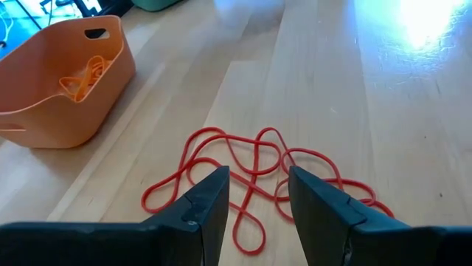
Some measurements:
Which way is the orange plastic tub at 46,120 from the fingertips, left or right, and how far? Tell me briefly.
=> Probably 6.3 inches left.
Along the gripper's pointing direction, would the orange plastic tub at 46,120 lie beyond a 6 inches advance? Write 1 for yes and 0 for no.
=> 0
